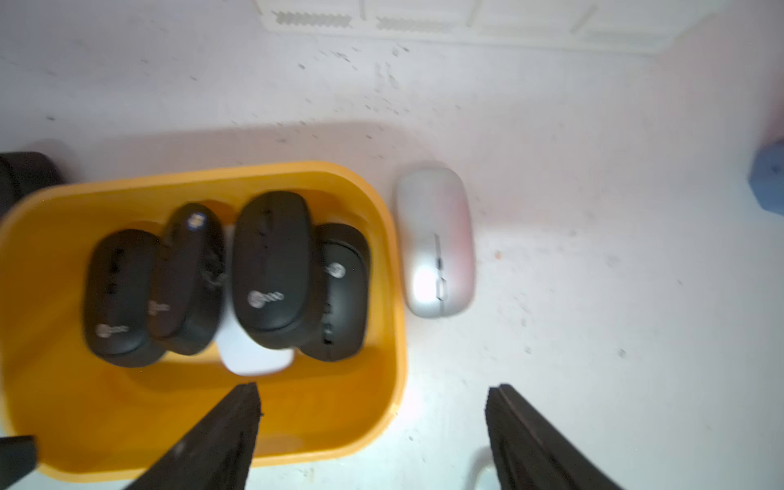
The lateral move that lines the hand up with the silver-white mouse near (434, 215) is 40 millimetres to the right.
The separation between the fingertips and the black mouse near (344, 243) measures 120 millimetres.
In the pointing direction, the distance still to close between the jaws and the silver-white mouse near (434, 215) is 137 millimetres.
